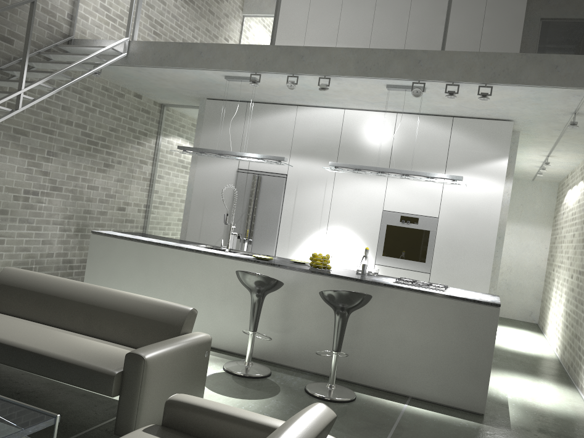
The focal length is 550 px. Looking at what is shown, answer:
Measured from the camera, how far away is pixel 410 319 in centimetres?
496

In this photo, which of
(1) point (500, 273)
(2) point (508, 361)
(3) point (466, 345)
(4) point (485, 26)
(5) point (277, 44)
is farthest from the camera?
(1) point (500, 273)

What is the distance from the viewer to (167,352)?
11.2 ft

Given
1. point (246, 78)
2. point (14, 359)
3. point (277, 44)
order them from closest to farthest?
point (14, 359) < point (246, 78) < point (277, 44)

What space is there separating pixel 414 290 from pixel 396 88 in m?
2.18

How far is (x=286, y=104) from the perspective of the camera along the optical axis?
7.60 m

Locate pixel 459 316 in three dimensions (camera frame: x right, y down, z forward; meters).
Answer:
(1.48, 0.86, 4.82)

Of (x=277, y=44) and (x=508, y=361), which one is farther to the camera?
(x=277, y=44)

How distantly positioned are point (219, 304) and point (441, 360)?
225 centimetres

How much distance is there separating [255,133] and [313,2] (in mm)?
3499

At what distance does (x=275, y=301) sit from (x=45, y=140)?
3.70 metres

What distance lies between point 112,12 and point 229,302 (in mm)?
4643

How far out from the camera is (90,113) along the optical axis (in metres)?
7.50

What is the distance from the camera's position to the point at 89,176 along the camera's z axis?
7.65m

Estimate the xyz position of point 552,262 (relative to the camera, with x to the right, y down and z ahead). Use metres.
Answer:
(5.01, 0.83, 10.48)

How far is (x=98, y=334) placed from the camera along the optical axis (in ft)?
13.1

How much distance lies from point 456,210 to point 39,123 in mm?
5215

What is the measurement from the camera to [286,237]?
7.44 meters

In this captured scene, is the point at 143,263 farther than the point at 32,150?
No

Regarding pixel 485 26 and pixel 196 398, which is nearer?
pixel 196 398

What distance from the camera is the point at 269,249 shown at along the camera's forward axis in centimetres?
747

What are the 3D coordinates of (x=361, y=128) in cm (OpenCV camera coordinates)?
(91, -118, 716)

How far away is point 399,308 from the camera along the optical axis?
5.00m
